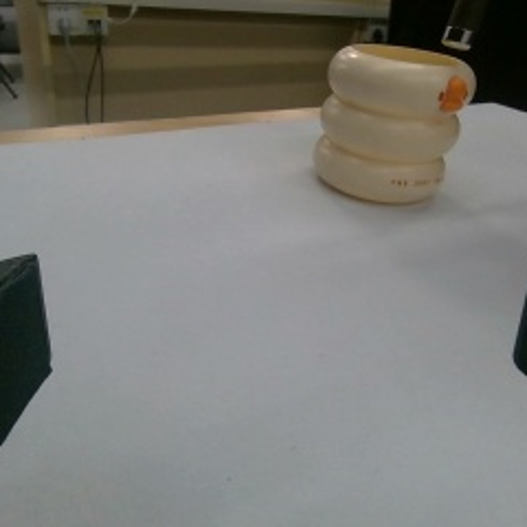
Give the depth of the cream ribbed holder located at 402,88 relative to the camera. 0.309m.
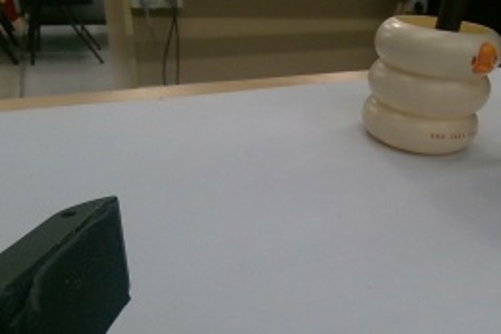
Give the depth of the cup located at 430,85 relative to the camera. 0.325m.
